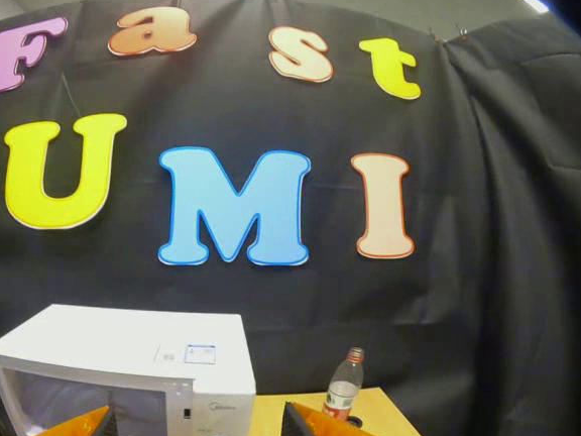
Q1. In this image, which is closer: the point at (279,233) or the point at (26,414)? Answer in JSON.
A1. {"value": "point at (26,414)"}

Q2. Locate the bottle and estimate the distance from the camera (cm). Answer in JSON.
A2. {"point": [344, 386], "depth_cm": 55.4}

